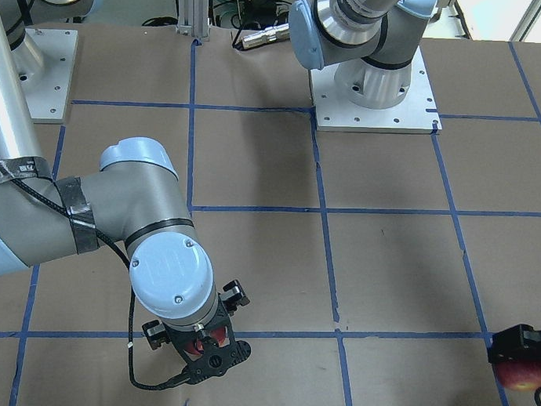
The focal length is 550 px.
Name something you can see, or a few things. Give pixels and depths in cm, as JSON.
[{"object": "black power adapter", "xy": [259, 4], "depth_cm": 223.4}]
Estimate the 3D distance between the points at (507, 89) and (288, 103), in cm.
47.5
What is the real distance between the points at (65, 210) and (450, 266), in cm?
67.9
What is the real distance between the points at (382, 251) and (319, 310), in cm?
16.5
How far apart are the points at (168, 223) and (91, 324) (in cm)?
37.7
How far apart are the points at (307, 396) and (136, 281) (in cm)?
41.4
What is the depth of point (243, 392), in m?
0.811
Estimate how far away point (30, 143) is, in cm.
54.4
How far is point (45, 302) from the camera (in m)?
0.867
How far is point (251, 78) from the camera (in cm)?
113.1
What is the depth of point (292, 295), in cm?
89.6
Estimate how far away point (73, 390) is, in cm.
80.3
